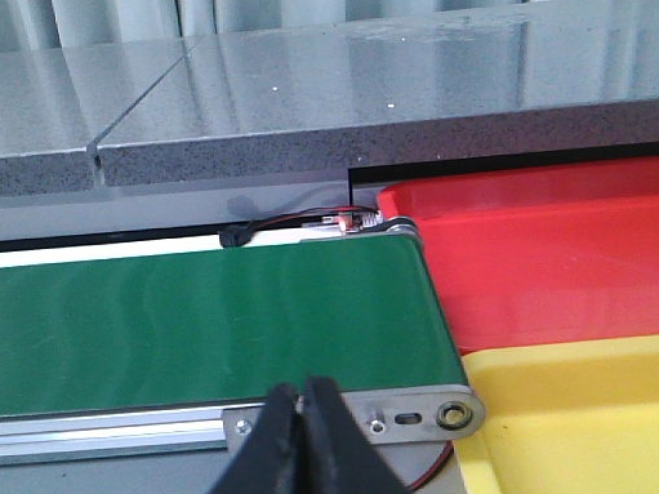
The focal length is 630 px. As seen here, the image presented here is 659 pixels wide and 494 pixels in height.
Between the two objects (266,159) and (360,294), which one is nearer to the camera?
(360,294)

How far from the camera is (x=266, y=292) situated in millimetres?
366

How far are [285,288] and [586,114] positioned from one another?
0.327 meters

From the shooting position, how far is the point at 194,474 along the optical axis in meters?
0.339

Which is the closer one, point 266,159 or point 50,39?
point 266,159

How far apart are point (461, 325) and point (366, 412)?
17.6 cm

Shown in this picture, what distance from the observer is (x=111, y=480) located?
34.0cm

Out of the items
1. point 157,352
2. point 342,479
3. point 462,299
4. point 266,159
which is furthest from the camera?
point 266,159

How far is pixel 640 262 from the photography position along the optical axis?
1.624 feet

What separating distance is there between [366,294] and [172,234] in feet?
1.013

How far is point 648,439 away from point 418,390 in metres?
0.141

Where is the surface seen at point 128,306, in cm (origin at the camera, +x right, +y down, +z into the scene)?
(-11.7, 3.4, 36.3)

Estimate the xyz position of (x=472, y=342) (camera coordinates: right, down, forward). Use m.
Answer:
(0.094, 0.063, 0.422)

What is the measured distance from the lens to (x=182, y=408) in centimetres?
28.3

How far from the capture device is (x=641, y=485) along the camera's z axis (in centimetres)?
31.1

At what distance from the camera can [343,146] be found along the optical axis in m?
0.553

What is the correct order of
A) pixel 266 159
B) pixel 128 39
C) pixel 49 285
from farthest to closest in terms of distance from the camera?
1. pixel 128 39
2. pixel 266 159
3. pixel 49 285

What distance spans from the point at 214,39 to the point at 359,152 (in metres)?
0.593

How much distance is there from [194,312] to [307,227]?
0.261 metres

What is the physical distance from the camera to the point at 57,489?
1.104ft

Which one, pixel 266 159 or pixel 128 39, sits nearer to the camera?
pixel 266 159

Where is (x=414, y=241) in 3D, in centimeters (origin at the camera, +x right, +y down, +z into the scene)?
(5.4, -0.3, 41.0)

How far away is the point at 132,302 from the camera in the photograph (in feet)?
1.203
